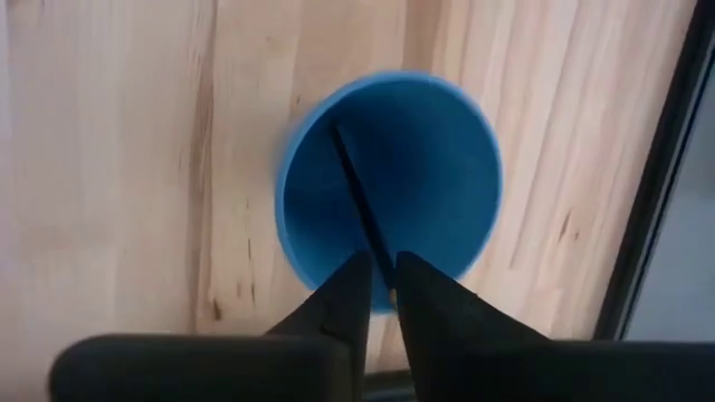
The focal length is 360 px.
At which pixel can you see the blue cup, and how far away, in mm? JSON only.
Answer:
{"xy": [389, 188], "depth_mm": 198}

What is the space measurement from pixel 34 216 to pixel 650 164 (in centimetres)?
47.9

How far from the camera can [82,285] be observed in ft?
0.682

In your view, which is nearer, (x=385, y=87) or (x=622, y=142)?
(x=385, y=87)

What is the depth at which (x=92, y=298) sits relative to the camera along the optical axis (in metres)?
0.211

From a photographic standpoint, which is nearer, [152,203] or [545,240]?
[152,203]

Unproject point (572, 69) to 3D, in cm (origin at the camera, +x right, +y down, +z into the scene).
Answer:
(17.4, -10.7, 28.7)

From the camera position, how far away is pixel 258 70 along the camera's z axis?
0.212 meters

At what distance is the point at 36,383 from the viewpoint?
8.34 inches

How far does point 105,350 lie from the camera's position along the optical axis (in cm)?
3.4

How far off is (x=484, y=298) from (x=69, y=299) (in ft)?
0.980

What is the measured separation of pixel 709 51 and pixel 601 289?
0.759 feet

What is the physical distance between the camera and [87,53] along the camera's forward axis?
18.4 cm

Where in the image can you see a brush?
[363,211]

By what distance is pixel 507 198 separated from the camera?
29.6 cm

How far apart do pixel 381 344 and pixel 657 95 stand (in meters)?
0.332

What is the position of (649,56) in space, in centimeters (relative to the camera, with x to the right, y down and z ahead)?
(25.6, -12.8, 31.1)

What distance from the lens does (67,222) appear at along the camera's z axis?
198 mm
